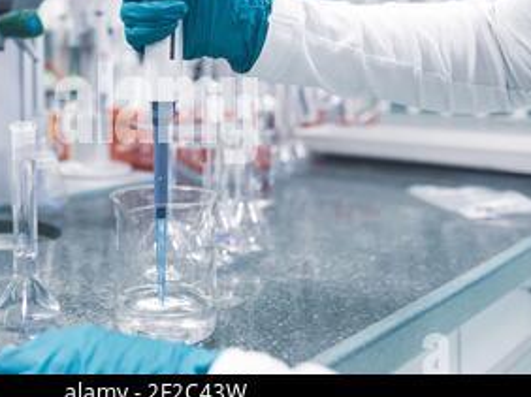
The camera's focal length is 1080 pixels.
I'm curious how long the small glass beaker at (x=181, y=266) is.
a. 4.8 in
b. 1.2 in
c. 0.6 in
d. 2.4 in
a
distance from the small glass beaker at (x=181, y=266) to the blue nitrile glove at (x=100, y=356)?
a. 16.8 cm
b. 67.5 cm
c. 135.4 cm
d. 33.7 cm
a
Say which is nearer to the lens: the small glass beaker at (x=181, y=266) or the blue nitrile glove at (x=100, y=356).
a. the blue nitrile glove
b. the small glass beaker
a
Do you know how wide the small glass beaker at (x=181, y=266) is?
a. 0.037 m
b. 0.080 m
b
